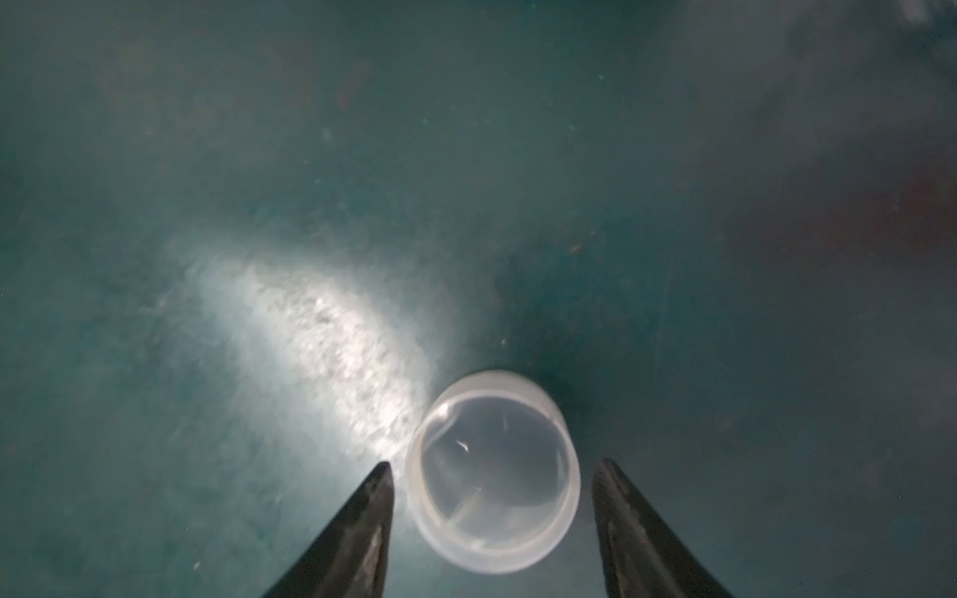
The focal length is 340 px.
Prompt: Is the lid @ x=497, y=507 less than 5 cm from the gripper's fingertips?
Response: yes

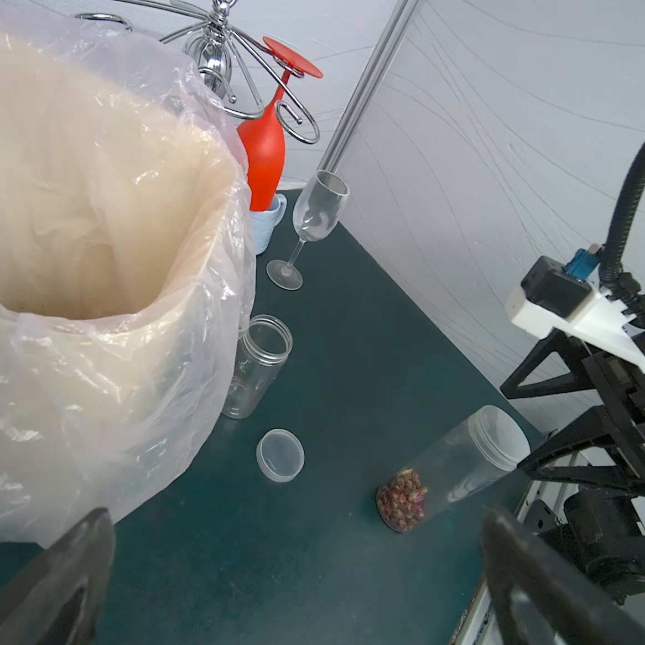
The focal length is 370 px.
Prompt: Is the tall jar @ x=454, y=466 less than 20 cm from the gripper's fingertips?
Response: no

